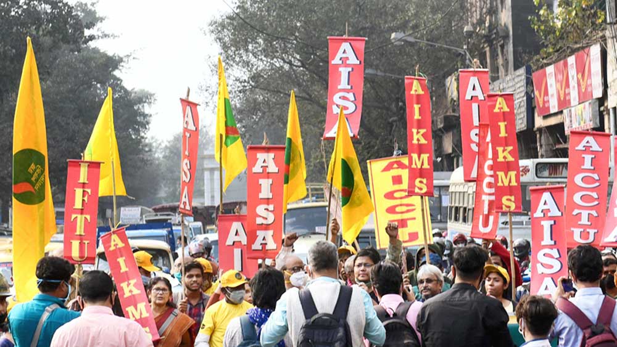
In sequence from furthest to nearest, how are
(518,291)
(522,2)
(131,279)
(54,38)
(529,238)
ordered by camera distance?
(522,2) → (54,38) → (529,238) → (518,291) → (131,279)

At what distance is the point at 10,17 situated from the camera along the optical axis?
5379 centimetres

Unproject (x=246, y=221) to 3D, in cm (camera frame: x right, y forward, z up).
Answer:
(-56, 1602, -44)

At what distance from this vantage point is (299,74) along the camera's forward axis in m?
70.0

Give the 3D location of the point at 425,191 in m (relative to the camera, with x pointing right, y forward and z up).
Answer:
(1.18, 17.77, -0.18)

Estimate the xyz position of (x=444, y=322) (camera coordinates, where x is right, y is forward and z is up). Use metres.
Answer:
(0.75, 9.69, -0.82)

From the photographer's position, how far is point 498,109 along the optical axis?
1651 cm

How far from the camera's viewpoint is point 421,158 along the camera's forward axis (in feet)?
59.4

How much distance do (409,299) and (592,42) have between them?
31.9m

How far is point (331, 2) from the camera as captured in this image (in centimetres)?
6676

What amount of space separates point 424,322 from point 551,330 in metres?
0.71

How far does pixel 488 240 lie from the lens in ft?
59.2

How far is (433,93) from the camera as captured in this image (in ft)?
235

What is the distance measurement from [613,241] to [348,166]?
3.23 metres

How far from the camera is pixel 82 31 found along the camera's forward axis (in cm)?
5534

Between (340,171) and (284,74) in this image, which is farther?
(284,74)

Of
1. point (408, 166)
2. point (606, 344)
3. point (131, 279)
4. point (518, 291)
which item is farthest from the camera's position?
point (408, 166)

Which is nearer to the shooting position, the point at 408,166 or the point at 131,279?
the point at 131,279

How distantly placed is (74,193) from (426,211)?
4.67 metres

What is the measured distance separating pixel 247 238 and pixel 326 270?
611cm

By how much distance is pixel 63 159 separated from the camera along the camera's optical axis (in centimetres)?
7026

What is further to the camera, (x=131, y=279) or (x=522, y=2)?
(x=522, y=2)

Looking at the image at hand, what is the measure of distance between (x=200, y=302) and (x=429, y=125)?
19.3 ft
